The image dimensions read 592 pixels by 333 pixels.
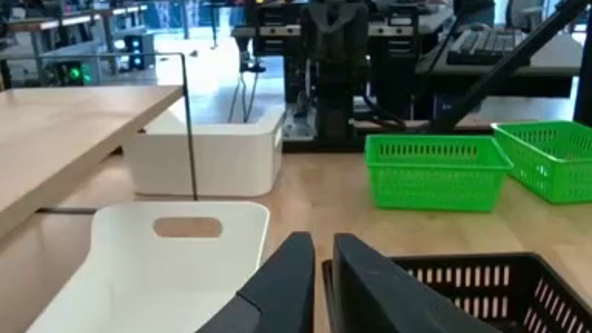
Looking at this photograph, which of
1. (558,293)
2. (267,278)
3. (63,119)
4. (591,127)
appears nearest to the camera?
(267,278)

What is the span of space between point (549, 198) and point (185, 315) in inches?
16.56

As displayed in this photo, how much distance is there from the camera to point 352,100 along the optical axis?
747 millimetres

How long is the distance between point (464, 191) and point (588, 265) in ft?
0.464

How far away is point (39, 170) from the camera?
27.6 centimetres

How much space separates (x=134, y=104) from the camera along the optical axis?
0.432 meters

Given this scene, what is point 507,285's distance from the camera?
1.175 feet

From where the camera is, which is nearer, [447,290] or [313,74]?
[447,290]

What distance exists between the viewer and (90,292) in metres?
0.357

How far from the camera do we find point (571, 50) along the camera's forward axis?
3.416 feet

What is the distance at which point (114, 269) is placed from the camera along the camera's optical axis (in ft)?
1.306

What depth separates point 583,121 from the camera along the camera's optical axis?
694mm

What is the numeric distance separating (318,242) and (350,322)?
0.413m

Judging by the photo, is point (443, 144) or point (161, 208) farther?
point (443, 144)

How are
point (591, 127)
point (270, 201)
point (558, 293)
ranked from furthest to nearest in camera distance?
1. point (591, 127)
2. point (270, 201)
3. point (558, 293)

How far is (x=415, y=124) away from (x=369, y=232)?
1.454 feet

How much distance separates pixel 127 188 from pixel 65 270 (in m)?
0.195

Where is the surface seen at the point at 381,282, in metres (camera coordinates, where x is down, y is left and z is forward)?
(0.019, -0.014, 0.080)

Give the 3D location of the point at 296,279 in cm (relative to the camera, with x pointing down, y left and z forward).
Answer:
(1.8, 0.0, 8.1)

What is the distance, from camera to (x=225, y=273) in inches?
16.86

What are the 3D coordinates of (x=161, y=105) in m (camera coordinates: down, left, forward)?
(-0.055, 0.122, 0.446)

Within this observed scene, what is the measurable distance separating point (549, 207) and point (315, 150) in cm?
32.8
